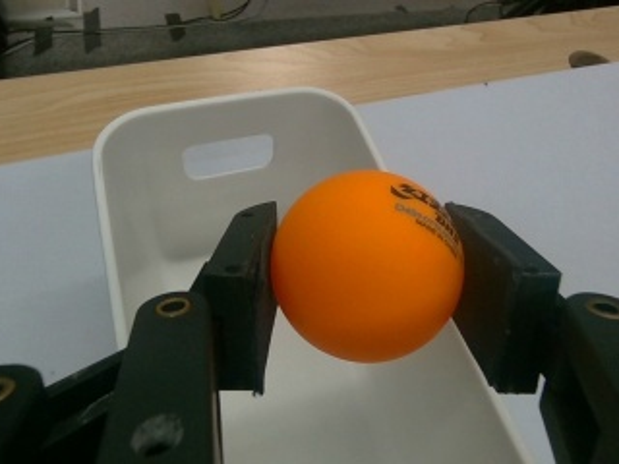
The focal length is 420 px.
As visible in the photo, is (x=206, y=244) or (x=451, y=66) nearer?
(x=206, y=244)

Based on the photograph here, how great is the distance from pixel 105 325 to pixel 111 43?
4.772 ft

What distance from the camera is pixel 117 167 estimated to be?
0.158m

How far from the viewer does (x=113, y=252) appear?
4.97 inches

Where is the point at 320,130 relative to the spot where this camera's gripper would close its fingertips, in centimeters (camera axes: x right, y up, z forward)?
(-0.7, 4.7, 7.4)

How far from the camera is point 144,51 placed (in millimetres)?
1377

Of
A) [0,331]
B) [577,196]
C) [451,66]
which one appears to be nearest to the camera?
[0,331]

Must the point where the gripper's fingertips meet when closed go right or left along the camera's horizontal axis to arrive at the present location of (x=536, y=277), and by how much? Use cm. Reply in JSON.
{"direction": "right", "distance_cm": 2.6}

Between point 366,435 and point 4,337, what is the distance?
18.4 centimetres

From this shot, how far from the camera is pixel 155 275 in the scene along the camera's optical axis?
0.707 feet

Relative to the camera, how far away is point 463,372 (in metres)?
0.131

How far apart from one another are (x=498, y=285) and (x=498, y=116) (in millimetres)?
288

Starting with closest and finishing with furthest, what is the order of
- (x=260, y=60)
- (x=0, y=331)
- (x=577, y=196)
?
(x=0, y=331)
(x=577, y=196)
(x=260, y=60)

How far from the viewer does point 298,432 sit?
0.198m

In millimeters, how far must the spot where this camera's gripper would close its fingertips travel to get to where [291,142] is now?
93

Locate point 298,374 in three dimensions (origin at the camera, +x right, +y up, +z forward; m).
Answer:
(-0.005, -0.072, 0.211)

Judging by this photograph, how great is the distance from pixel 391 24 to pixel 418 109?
1440 millimetres

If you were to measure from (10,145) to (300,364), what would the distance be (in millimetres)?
246

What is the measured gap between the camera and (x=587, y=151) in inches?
12.26

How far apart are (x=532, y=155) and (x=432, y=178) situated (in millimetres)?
85

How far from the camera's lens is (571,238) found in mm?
269

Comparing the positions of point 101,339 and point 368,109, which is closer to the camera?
point 101,339

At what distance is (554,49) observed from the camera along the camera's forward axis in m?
0.413

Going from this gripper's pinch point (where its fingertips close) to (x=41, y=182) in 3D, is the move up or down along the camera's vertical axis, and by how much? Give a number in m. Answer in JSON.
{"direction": "up", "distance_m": 0.032}

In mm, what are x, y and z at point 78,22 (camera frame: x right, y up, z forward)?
(-782, 711, 1427)

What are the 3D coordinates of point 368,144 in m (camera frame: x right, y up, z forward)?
(0.023, 0.034, 0.160)

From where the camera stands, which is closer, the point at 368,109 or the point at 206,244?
the point at 206,244
